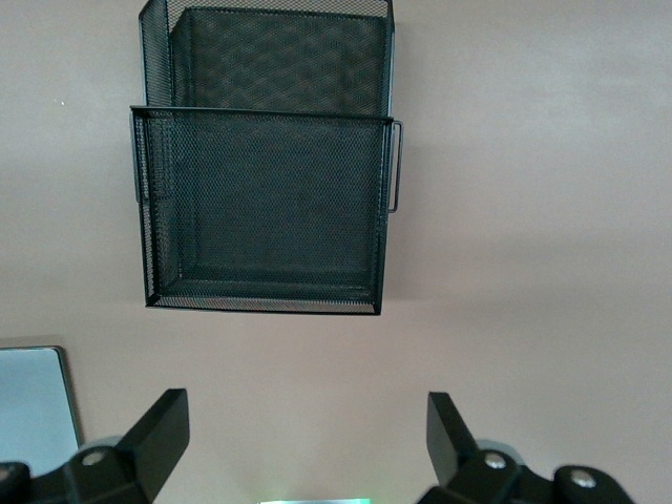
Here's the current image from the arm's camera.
Estimate how far from the lens the closed grey laptop at 37,403 is. Answer in mm. -> 605
Could you tell me how far apart the surface at 6,333 and the closed grey laptop at 37,403 really are? Answer in mm. -> 115
Measure how far the surface at 188,194 and the surface at 28,100 are from each other. Answer in mm. -> 235
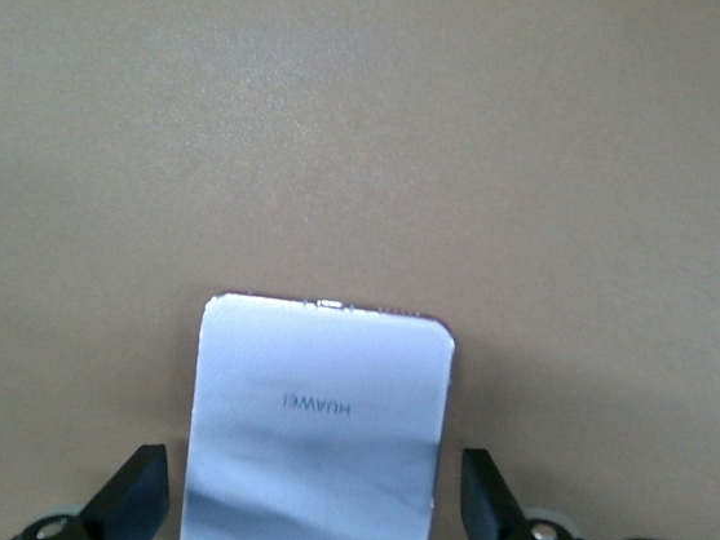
Estimate how far from the lens the phone at 317,432 is. Answer in mm. -> 141
Could you tell me how far apart the phone at 317,432 and the surface at 393,309 really are? Answer in mm. -> 44
Measure how far the surface at 699,70 and the surface at 636,199 are from each other. Answer in mm. -> 46
